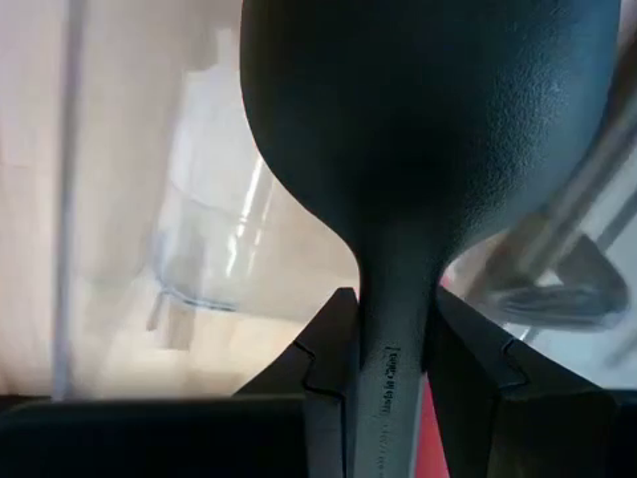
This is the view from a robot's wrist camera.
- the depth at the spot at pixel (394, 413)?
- 9.4 cm
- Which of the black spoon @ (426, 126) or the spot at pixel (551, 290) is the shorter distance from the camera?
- The black spoon @ (426, 126)
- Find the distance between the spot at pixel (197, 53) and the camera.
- 14.9 cm
